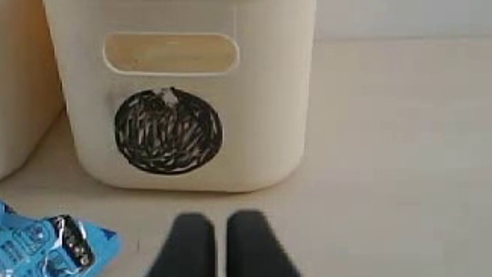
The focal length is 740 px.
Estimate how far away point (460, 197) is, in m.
0.478
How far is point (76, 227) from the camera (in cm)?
39.0
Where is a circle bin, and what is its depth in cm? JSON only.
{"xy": [208, 61], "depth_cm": 63.7}
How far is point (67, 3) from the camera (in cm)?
42.7
